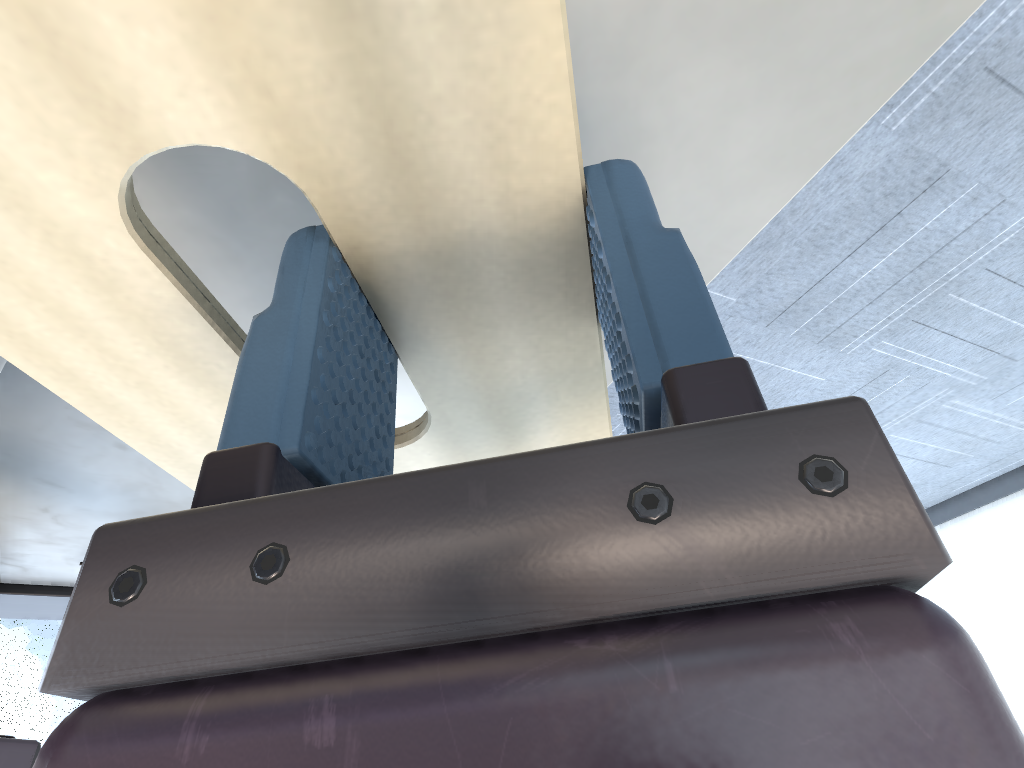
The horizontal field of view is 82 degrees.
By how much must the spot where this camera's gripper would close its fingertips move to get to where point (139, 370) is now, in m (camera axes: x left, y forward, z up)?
(0.078, 0.008, -0.023)

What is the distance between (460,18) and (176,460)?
0.143 meters

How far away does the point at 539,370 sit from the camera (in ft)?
0.489

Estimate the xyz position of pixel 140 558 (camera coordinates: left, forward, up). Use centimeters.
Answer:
(4.5, 7.1, -2.1)

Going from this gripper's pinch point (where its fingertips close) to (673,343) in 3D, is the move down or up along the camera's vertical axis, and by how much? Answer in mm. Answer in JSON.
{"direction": "down", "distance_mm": 20}

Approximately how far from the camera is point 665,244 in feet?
0.308

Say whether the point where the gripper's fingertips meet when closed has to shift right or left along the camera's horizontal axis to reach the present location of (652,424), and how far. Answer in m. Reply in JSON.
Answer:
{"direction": "right", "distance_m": 0.028}

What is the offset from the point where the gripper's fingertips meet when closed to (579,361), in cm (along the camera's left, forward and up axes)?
(-2.4, 1.9, -2.0)

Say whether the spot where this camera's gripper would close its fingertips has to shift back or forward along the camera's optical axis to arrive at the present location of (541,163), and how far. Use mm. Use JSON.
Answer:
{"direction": "back", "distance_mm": 26}

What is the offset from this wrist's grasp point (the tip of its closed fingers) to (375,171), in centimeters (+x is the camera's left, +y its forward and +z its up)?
(1.6, -2.8, 1.0)

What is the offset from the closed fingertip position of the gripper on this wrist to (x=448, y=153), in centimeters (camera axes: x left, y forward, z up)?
(0.3, -2.9, 1.3)

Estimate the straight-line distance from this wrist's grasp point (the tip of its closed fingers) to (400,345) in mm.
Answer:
26

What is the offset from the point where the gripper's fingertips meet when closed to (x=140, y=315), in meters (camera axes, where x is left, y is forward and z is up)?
(0.070, -0.006, -0.012)

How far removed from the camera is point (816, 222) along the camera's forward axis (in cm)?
124.4

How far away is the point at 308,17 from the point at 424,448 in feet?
0.381

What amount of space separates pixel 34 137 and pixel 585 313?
0.102 metres

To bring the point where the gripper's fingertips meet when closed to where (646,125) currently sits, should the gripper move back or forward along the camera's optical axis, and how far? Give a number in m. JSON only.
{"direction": "forward", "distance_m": 0.090}

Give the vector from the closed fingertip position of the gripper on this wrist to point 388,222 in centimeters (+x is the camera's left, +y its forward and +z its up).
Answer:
(1.5, -1.9, 0.4)

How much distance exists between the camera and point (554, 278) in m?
0.124

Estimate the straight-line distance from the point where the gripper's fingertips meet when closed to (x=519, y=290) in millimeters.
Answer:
11
